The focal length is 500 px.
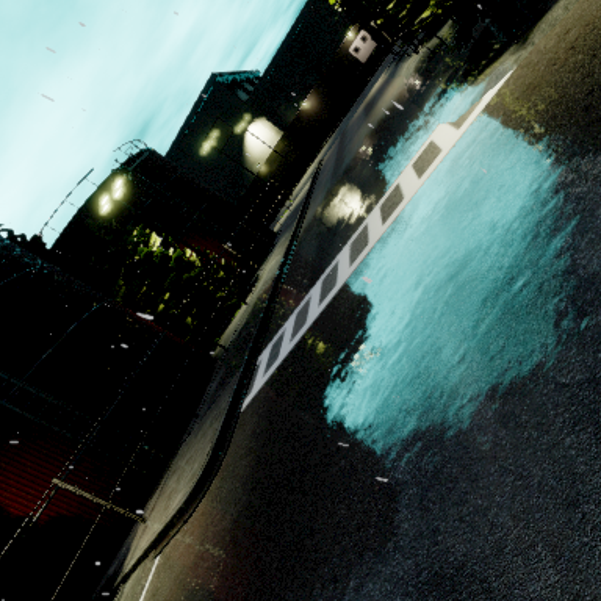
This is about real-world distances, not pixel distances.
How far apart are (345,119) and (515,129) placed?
189ft

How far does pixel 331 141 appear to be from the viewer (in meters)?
62.6

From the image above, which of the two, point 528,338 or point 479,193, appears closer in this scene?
point 528,338

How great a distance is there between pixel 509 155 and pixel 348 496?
220 inches

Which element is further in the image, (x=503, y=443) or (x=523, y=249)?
(x=523, y=249)

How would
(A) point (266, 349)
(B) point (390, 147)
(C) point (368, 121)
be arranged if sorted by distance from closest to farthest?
(A) point (266, 349) → (B) point (390, 147) → (C) point (368, 121)

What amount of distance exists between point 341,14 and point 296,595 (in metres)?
66.1

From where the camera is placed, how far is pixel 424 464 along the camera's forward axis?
4.85m

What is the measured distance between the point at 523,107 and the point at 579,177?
11.7 feet

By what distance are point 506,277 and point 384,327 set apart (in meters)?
2.87

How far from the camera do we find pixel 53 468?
740 inches

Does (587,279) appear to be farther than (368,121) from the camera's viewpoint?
No

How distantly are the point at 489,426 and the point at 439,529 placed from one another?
0.98m

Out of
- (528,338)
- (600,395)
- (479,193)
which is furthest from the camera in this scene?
(479,193)

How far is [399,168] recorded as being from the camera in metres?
14.6

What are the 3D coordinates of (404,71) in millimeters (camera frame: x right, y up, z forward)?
(6470, 14002, 30314)

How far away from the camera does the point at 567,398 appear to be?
3619mm

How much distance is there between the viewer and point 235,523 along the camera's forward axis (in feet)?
29.9

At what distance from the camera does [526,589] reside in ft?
9.92

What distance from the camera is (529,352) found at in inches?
171

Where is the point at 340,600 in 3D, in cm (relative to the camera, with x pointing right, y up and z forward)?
(41, -294, 484)

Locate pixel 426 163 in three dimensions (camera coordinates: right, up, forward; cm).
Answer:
(312, 335, 1202)

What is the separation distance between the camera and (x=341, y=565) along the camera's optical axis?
5.16m
